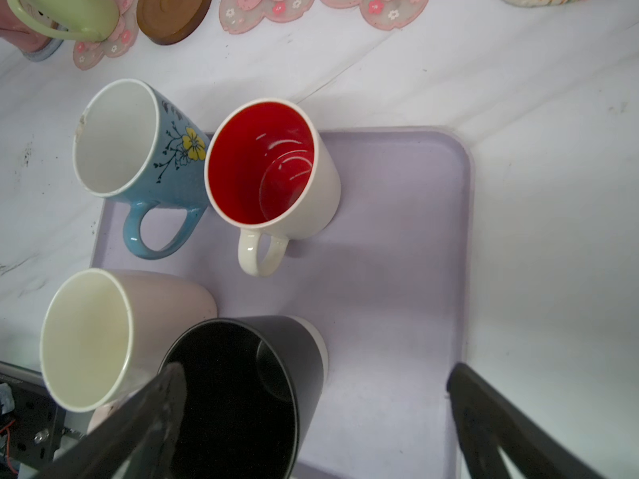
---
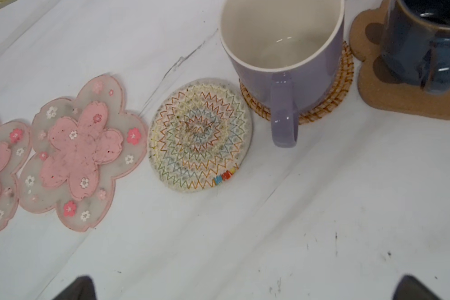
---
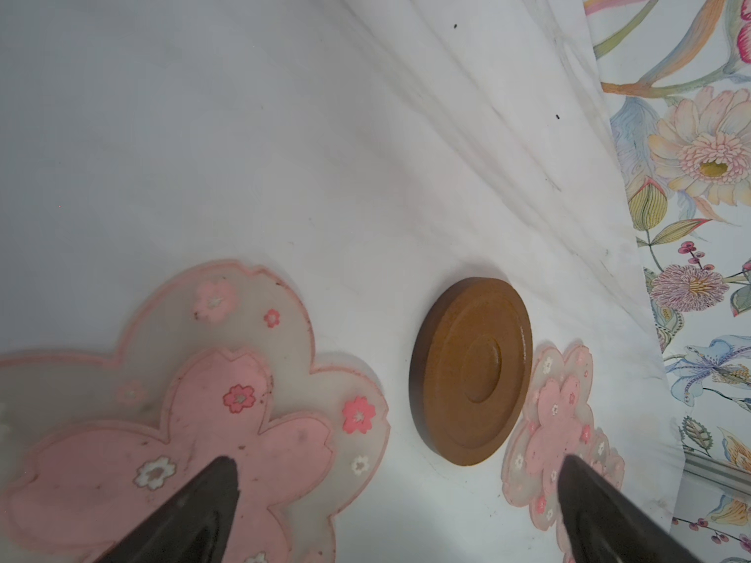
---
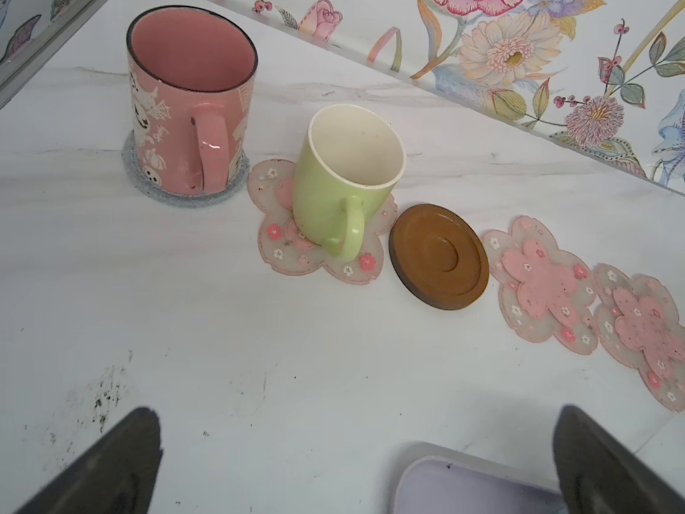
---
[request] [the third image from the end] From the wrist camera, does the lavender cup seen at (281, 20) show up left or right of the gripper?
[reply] The lavender cup seen at (281, 20)? right.
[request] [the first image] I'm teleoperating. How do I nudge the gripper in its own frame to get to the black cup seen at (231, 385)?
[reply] 5.9 cm to the left, 10.0 cm down and 6.6 cm forward.
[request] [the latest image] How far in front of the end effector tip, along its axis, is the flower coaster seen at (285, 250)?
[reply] The flower coaster seen at (285, 250): 24.9 cm.
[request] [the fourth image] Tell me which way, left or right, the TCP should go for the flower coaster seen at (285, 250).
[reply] Left, as far as I can tell.
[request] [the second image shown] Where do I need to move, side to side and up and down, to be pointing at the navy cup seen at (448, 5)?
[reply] Translate 15.6 cm to the right and 5.8 cm up.
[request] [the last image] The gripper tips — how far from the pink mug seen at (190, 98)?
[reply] Looks like 23.4 cm.
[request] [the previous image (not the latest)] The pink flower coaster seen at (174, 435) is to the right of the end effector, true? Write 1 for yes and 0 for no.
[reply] 0
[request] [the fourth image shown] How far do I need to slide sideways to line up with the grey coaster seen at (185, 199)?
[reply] Something like 14.7 cm to the left.
